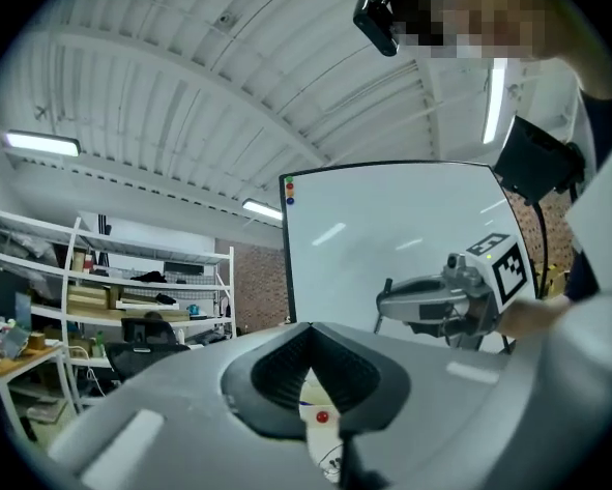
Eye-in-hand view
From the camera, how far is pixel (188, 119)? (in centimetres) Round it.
about 108 centimetres
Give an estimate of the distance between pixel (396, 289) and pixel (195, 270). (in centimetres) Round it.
about 424 centimetres
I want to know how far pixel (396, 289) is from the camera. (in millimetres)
about 183 millimetres
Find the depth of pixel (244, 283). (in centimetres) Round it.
about 464 centimetres
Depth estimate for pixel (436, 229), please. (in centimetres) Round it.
about 47 centimetres
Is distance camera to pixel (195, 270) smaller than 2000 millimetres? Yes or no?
no
